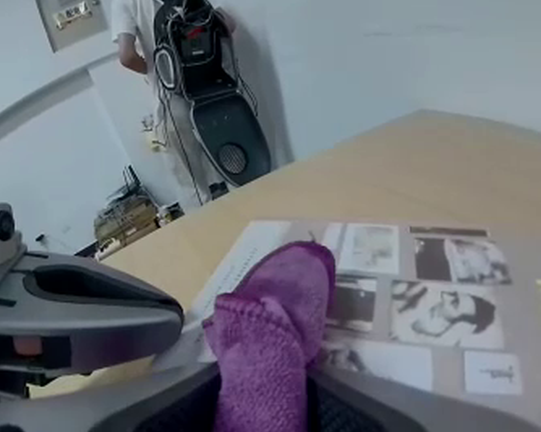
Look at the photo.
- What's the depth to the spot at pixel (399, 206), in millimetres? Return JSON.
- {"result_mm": 270}
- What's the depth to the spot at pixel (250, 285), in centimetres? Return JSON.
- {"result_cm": 12.4}
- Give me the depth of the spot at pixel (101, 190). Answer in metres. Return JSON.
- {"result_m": 1.954}
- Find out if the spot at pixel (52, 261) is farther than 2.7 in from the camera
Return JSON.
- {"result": true}
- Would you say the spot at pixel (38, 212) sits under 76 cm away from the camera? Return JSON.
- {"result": false}
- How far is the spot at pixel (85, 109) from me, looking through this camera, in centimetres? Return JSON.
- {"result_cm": 171.3}
